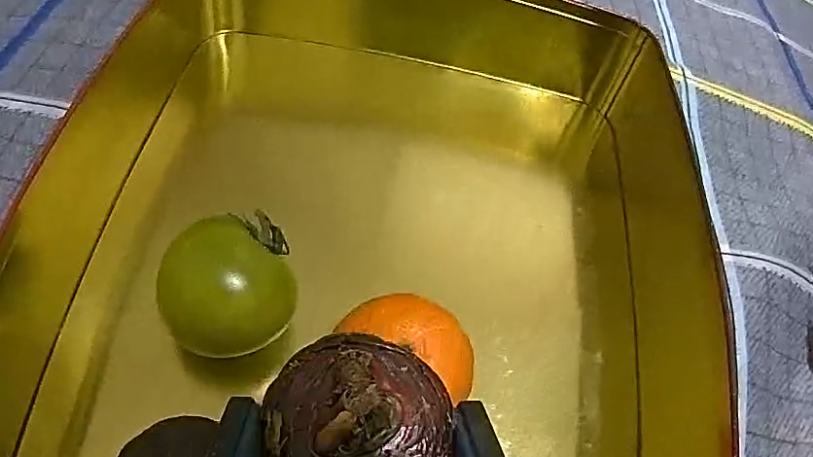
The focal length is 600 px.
Am I right that the green tomato at [223, 279] is wider than 5.5 cm?
(A) No
(B) Yes
A

Please tell me the depth of the dark wrinkled passion fruit at [358, 415] as seen from the camera.
(A) 6.1 cm
(B) 3.7 cm
(C) 10.2 cm
C

At what distance from the camera does the green tomato at [223, 279] appear?
(A) 27.8 cm
(B) 7.4 cm
(C) 3.8 cm
(D) 14.3 cm
D

Give me the depth of the tangerine at [411, 323].
(A) 28.2 cm
(B) 14.3 cm
(C) 55.5 cm
(D) 7.3 cm
B

